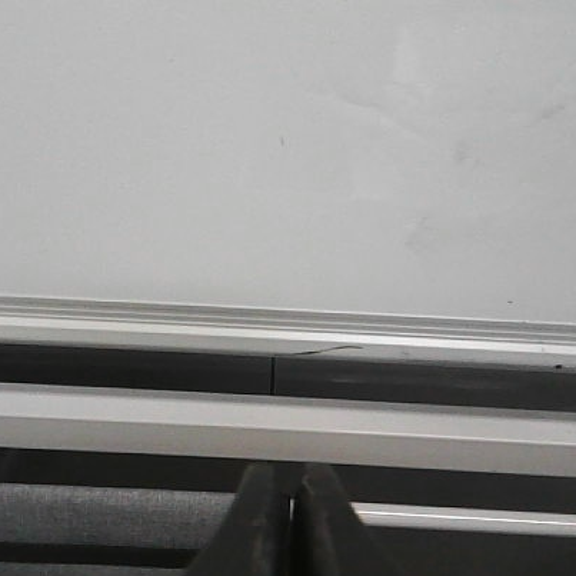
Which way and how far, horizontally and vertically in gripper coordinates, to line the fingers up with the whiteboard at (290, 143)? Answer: Right 0.1 in and up 1.8 in.
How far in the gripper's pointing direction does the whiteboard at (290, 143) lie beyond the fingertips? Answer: Roughly 4.9 in.
